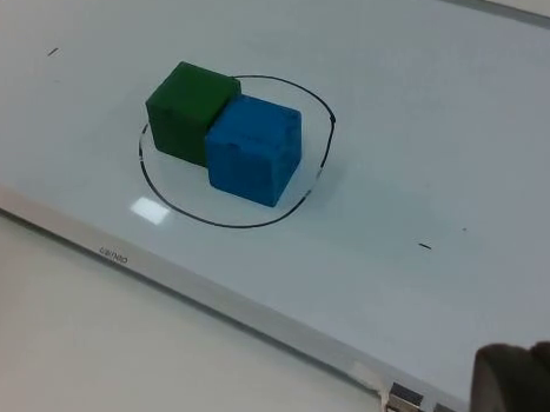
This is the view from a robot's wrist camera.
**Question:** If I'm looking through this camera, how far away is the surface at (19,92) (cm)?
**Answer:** Around 57.6 cm

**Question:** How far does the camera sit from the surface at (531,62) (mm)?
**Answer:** Around 590 mm

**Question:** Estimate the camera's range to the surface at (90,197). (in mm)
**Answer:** Around 502 mm

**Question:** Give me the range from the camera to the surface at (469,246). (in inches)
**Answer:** Around 18.5 in

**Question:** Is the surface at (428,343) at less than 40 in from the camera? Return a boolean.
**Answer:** True

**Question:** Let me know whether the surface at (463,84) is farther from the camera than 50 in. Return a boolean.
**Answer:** False

